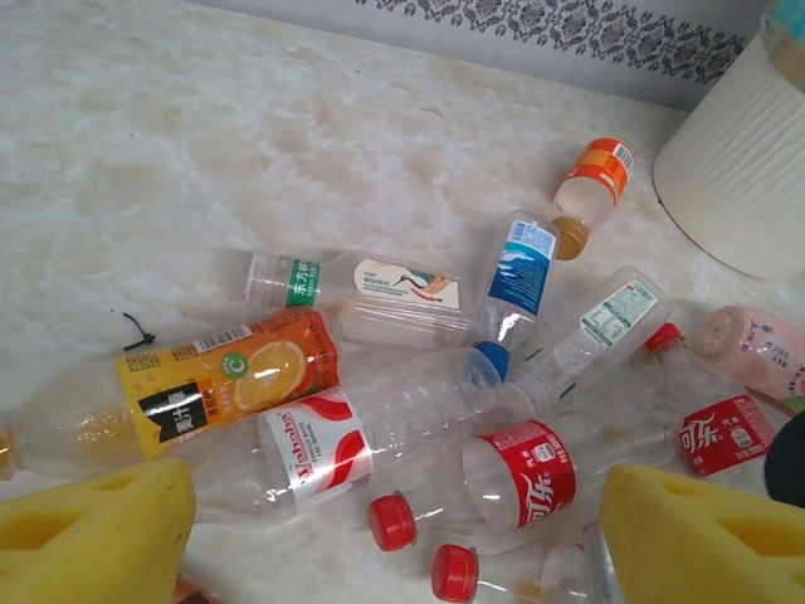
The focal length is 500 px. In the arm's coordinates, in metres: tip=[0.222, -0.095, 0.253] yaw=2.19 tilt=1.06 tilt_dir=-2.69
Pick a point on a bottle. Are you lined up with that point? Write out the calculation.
Bottle: pixel (105, 415)
Where the gripper would land if lowered vertically: (276, 579)
Offset right in the image ≈ -0.104 m
Offset up in the image ≈ 0.069 m
Image right, in the arm's axes = (cos(yaw), sin(yaw)) = (cos(2.19), sin(2.19)) = (-0.580, 0.814)
Image up, in the arm's axes = (-sin(yaw), cos(yaw)) = (-0.814, -0.580)
Move = offset right · image right + offset up · image up = -0.104 · (-0.580, 0.814) + 0.069 · (-0.814, -0.580) = (0.004, -0.125) m
New position = tip + move = (0.222, -0.095) + (0.004, -0.125) = (0.226, -0.220) m
Length of the move = √(0.004² + (-0.125)²) = 0.125 m
Lined up (within 0.02 m)? 0.125 ≥ 0.02, so no
